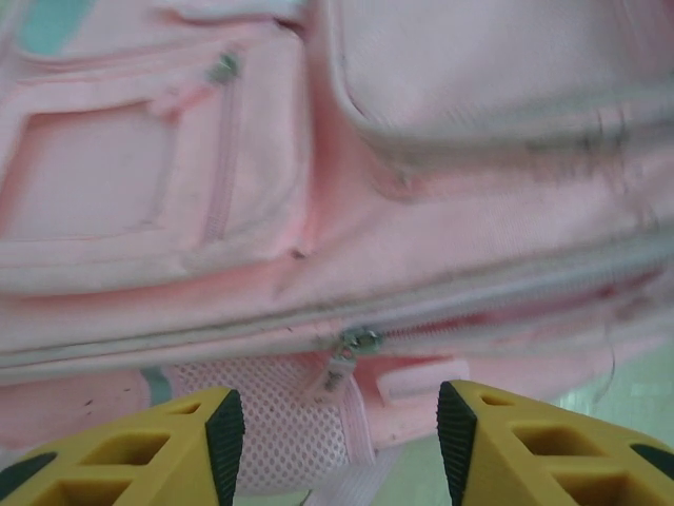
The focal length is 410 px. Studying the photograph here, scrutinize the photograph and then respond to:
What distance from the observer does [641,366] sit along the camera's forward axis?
0.736ft

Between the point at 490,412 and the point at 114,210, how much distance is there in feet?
0.512

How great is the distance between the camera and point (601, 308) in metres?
0.161

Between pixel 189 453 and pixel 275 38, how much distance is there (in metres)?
0.178

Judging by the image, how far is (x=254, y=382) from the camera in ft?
0.524

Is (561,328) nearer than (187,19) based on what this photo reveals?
Yes

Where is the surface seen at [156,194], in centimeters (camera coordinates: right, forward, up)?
(-7.1, 16.4, 2.3)

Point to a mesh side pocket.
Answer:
[274,422]

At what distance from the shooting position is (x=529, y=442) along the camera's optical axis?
7.2cm

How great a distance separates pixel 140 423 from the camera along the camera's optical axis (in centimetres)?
7.3

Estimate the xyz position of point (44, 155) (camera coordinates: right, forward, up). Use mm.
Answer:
(-128, 181, 43)

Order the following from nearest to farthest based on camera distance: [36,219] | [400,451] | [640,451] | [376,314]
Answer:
[640,451], [376,314], [36,219], [400,451]

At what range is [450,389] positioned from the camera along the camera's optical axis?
8.5 centimetres

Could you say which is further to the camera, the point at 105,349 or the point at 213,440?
the point at 105,349

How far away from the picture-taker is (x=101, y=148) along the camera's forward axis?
180mm

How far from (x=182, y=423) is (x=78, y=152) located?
6.15 inches

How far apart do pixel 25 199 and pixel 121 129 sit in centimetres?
4.9

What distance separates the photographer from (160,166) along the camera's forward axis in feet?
0.561
